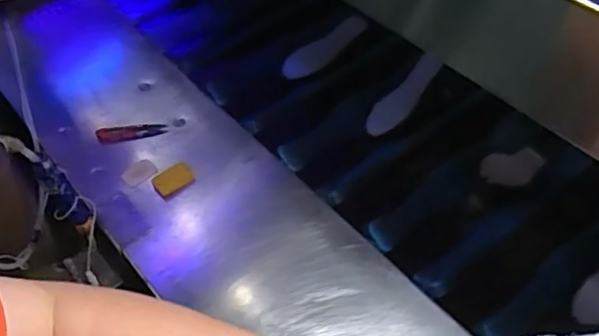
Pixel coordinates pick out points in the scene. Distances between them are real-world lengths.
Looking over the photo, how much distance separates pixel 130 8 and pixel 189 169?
1.662 feet

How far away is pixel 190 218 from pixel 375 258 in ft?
0.820

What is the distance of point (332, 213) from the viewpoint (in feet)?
2.539

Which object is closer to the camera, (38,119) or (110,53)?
(38,119)

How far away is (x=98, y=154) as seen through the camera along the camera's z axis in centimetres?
87.6

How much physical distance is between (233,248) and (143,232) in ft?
0.408

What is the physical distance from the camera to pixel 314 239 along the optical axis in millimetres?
745

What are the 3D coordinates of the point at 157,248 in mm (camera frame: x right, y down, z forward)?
(-181, 103, 752)

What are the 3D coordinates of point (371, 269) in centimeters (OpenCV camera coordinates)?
(8.7, 12.2, 70.9)

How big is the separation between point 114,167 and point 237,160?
0.575 ft

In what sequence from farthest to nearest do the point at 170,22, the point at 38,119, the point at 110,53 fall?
the point at 170,22 → the point at 110,53 → the point at 38,119

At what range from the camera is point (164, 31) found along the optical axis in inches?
46.63

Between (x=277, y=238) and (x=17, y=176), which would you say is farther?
(x=17, y=176)

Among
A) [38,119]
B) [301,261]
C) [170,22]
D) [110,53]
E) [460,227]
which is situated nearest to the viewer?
[301,261]

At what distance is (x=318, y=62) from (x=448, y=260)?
420 mm

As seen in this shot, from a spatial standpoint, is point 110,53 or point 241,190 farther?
point 110,53

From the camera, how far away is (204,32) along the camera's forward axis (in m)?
1.187

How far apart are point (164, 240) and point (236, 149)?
179mm

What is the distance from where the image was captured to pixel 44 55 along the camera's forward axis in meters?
1.042

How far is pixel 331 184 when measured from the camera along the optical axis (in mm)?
877

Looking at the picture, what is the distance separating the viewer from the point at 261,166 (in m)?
0.839

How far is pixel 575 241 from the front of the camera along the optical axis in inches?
29.98

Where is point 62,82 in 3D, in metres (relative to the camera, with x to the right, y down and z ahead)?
(-0.397, -0.143, 1.004)
